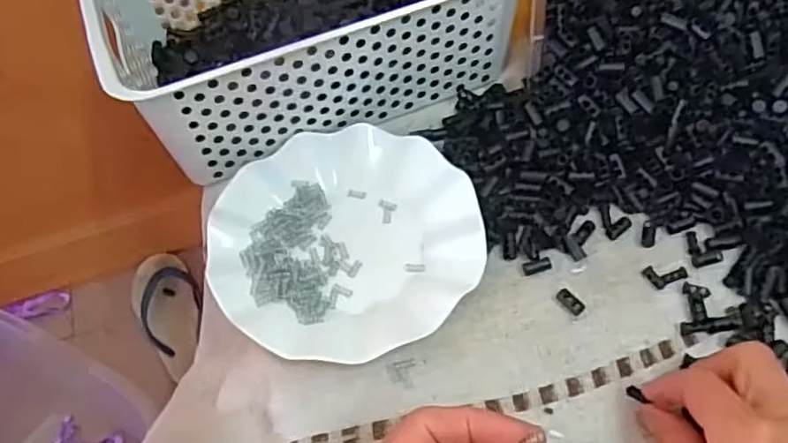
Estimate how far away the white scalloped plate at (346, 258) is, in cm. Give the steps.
Edges: (206, 243), (486, 243)
Actual span ≈ 19.6 cm
Span in pixels = 486 - 206 = 280 px
Focal length ≈ 650 px
Distance = focal length * actual span / span in pixels = 650 * 19.6 / 280 = 45.5 cm
